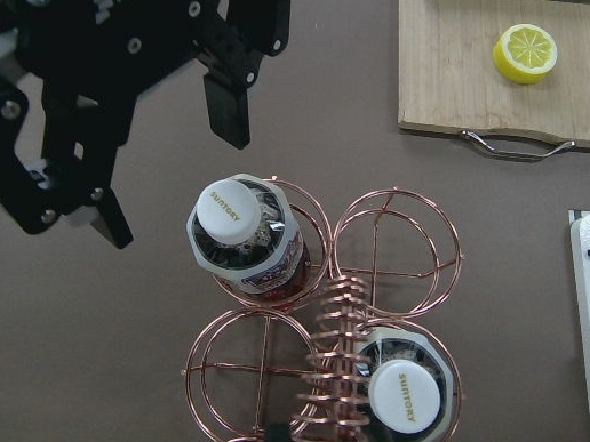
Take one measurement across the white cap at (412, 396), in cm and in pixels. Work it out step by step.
Real span ≈ 3.8 cm
Opposite edges: (369, 396), (439, 396)
Apparent span = 439 − 369 = 70 px
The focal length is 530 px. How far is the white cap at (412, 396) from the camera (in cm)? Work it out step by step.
Depth = focal length × real span / apparent span = 530 × 3.8 / 70 = 28.8 cm
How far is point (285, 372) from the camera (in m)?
0.443
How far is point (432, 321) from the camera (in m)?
0.467
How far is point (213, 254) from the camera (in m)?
0.304
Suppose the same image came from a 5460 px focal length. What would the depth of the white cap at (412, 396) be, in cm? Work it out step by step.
Depth = focal length × real span / apparent span = 5460 × 3.8 / 70 = 296.4 cm
